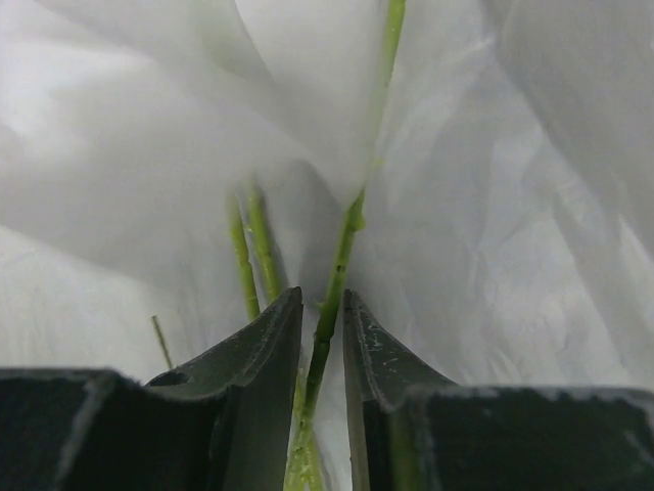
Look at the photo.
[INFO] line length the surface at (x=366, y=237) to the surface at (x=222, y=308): 0.061 m
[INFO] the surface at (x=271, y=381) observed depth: 0.094 m
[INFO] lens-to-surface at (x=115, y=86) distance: 0.163 m
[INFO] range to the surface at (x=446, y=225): 0.138 m
